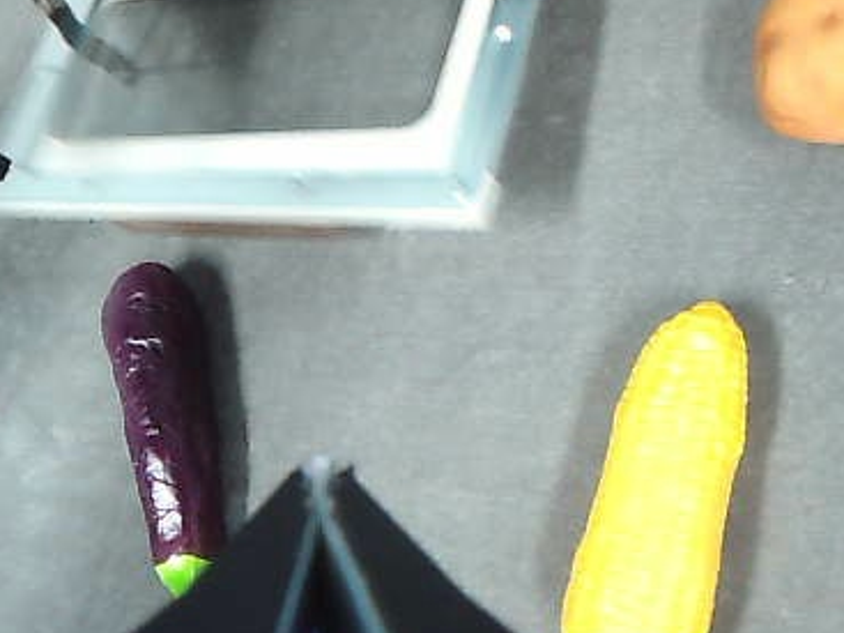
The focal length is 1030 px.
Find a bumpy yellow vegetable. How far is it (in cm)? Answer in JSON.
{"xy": [645, 576], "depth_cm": 32.2}
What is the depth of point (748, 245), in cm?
38.5
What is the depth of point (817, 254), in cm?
37.2
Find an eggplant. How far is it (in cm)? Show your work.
Location: (155, 334)
Edge pixels: (125, 437), (215, 417)
Apparent size = sqrt((215 - 125)**2 + (437 - 417)**2) = 92 px
Physical size ~ 4.0 cm
Distance from the camera = focal length * physical size / apparent size = 1030 * 4.0 / 92 = 44.8 cm
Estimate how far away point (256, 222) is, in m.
0.459
